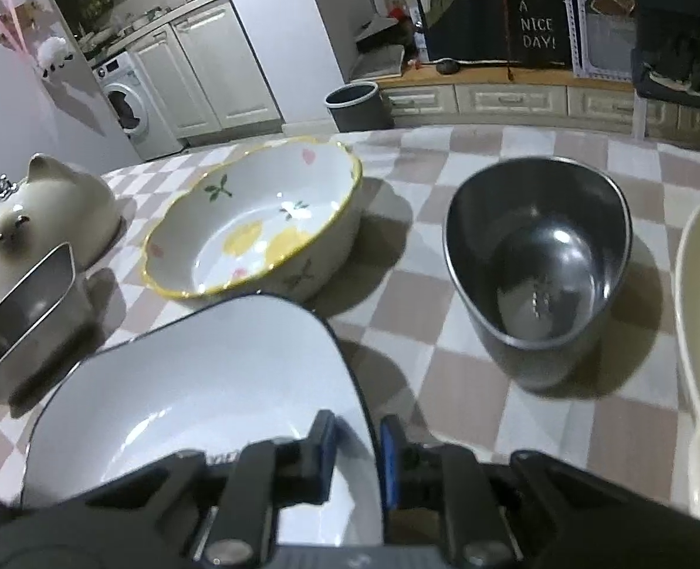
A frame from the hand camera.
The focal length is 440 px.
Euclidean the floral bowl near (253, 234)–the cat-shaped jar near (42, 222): 21.7 cm
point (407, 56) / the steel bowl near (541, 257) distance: 195.6 cm
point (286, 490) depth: 8.9 cm
